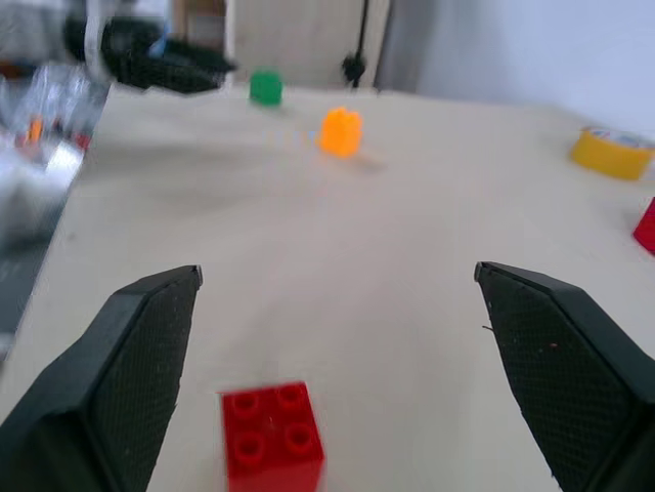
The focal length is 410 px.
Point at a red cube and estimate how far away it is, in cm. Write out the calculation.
Position in the image: (273, 449)
Opposite edges: (225, 442), (320, 435)
Size in the image = √((320 − 225)² + (442 − 435)²) = 95 px
Actual size ≈ 3.0 cm
Depth = focal length × actual size / size in the image = 410 × 3.0 / 95 = 12.9 cm
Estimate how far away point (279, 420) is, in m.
0.132
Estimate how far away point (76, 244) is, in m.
0.254
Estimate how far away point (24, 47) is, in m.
0.329
